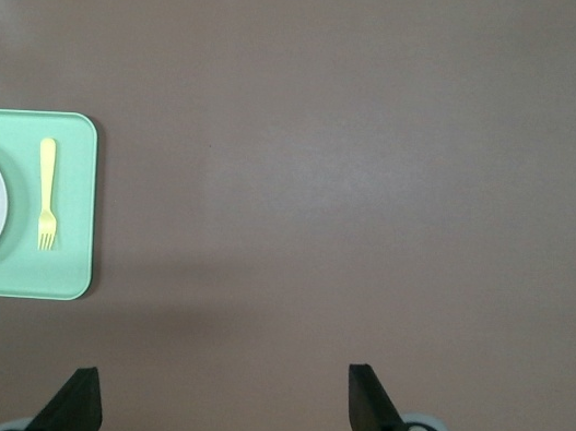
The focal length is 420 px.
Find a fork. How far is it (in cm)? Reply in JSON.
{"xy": [47, 219], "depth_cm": 60.1}
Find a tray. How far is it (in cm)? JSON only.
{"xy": [15, 271], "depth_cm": 60.4}
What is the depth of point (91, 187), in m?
0.600
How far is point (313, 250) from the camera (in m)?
0.599
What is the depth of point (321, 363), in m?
0.602
